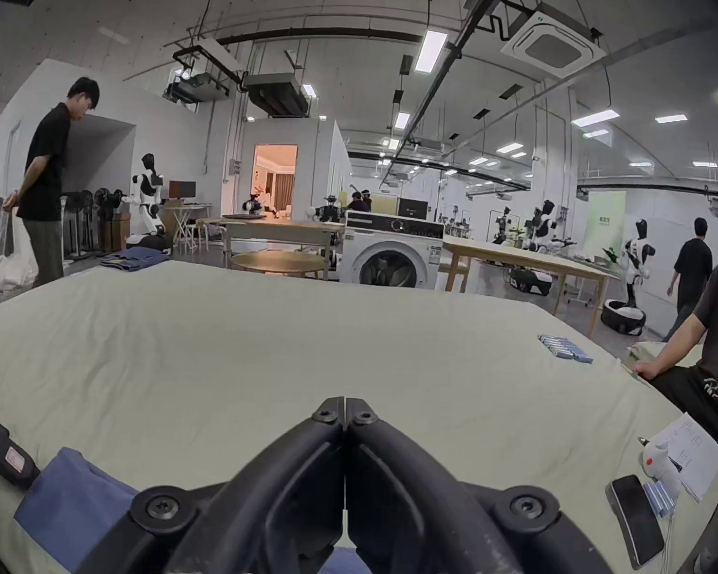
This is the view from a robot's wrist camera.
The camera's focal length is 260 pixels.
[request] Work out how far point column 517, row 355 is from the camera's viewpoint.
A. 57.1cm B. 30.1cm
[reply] A
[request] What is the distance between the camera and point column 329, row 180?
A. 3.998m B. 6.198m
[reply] B
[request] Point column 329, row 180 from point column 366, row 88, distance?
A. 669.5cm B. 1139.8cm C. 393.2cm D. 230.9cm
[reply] C
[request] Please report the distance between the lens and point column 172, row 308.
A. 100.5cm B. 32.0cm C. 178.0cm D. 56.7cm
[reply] D
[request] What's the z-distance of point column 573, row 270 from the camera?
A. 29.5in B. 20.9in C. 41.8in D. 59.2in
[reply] D
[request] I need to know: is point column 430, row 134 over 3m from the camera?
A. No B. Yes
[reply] B
